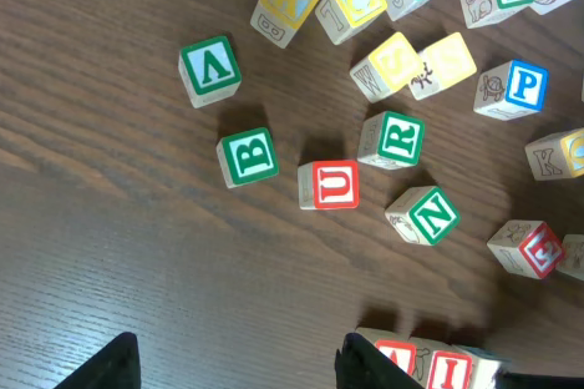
Dragging the mouse pointer from the wooden cube located at (563, 155) to the block located at (206, 64) in this image, which way would it move, right or left? -> left
After rotating the photo 90 degrees clockwise, is the wooden cube located at (563, 155) lower or higher than the block located at (206, 64)? -> lower
